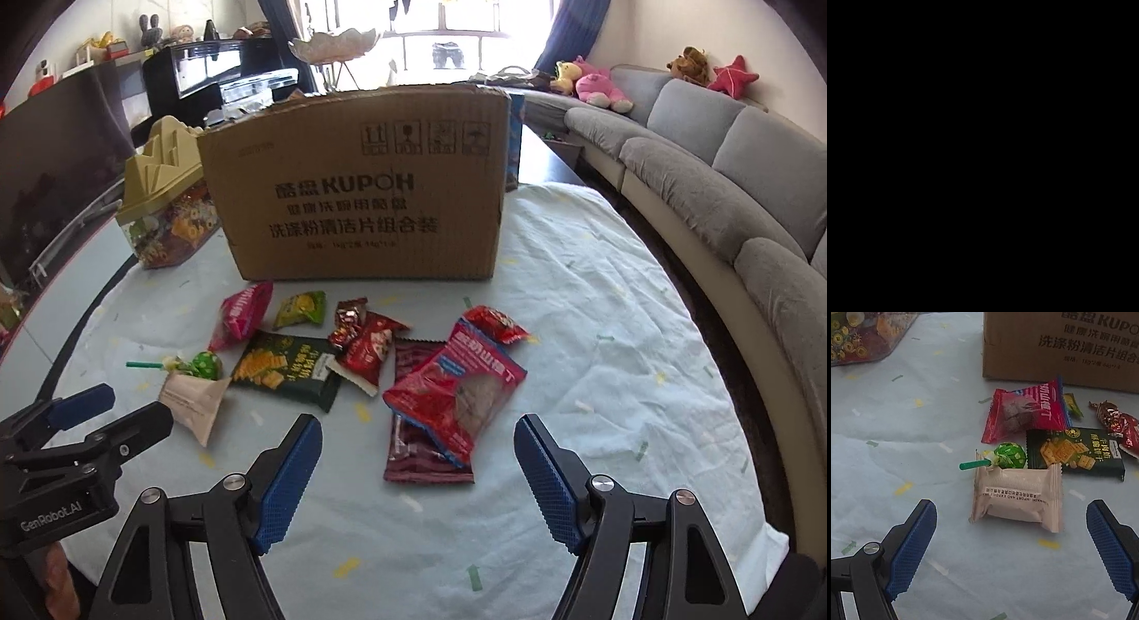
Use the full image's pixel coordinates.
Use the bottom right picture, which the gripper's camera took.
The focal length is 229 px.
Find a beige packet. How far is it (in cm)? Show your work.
Pixel: (1018, 498)
Edges: (973, 497), (1062, 497)
Apparent span = 1062 − 973 = 89 px
True span ≈ 5.9 cm
Depth = focal length × true span ÷ apparent span = 229 × 5.9 ÷ 89 = 15.2 cm
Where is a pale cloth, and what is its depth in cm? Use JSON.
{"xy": [847, 468], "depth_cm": 15.7}
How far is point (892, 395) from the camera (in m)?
0.215
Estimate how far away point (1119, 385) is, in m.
0.255
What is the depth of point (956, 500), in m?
0.156
